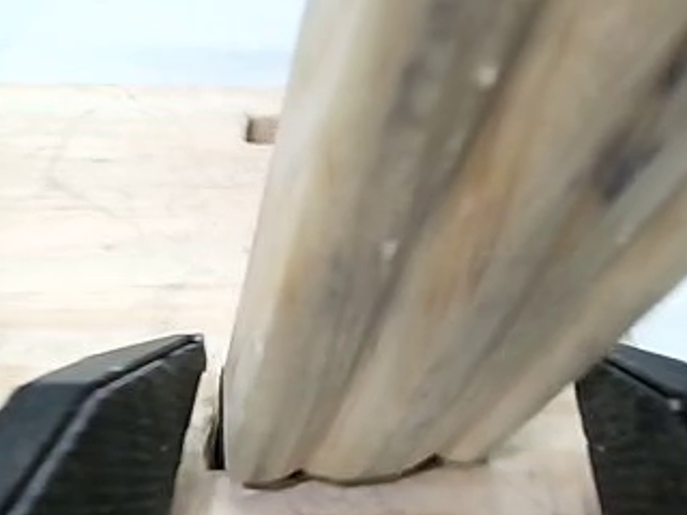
**Question:** does pixel (174, 256) sit further than 6 centimeters away from the lens
**Answer:** Yes.

**Question:** Estimate depth: pixel (454, 365). Give it in cm. Use a full sentence.
**Answer:** The distance from the camera to pixel (454, 365) is 6.7 centimeters.

**Question:** Need the farther of pixel (153, 280) and pixel (552, 314) from the camera. Use a full sentence.
**Answer:** Ranking pixel (153, 280) and pixel (552, 314) by depth, the farther comes out as pixel (153, 280).

**Question:** How far is pixel (28, 425) from pixel (454, 365)? Give it in cm. Use a full sentence.
**Answer:** Going straight from pixel (28, 425) to pixel (454, 365) covers 4.2 centimeters.

**Question:** the camera and pixel (439, 365) more than 3 centimeters apart?
**Answer:** Yes.

